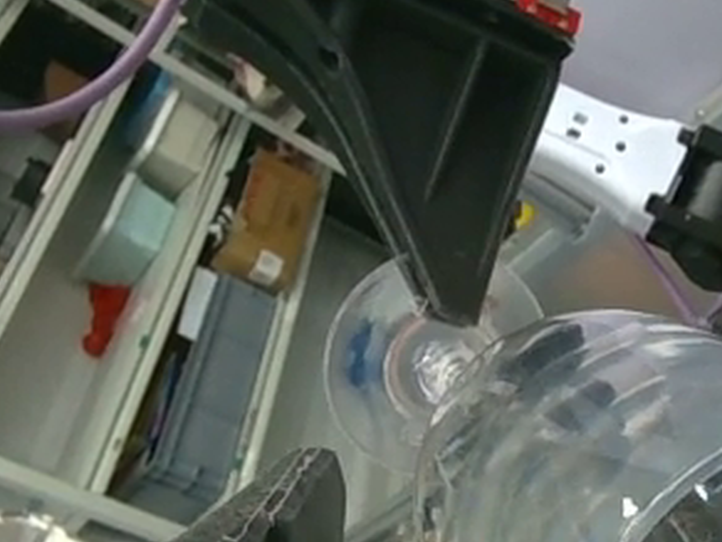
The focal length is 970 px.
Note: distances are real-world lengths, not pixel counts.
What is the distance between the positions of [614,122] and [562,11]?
1.041ft

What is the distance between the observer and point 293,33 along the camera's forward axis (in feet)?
0.92

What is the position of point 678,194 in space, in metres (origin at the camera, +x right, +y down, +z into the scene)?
(0.192, -0.047, 0.571)

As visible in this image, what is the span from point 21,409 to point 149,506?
45.4 centimetres

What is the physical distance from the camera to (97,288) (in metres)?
2.79

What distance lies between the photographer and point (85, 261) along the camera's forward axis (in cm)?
274.0

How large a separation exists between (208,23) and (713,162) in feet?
1.20

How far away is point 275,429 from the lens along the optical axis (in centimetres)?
277.4

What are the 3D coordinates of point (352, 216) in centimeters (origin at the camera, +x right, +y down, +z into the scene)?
(-2.0, -17.4, 322.0)

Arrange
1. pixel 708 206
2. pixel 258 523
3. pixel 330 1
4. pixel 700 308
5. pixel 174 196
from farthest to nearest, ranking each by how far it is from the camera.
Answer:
pixel 174 196 > pixel 700 308 > pixel 708 206 > pixel 330 1 > pixel 258 523

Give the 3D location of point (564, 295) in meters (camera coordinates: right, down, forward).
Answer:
(0.201, 0.024, 0.939)

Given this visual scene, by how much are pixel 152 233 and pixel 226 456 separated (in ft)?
2.37

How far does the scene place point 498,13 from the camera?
274 mm

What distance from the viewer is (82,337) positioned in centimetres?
269.5

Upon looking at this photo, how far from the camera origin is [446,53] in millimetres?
285

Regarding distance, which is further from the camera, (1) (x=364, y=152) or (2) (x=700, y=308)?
(2) (x=700, y=308)

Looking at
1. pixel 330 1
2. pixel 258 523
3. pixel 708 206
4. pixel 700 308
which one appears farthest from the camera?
pixel 700 308

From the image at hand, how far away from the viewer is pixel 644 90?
890 mm

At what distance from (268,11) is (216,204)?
2468mm

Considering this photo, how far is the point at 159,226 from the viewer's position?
9.076ft

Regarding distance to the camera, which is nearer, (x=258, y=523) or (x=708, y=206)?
(x=258, y=523)

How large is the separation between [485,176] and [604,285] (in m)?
0.64
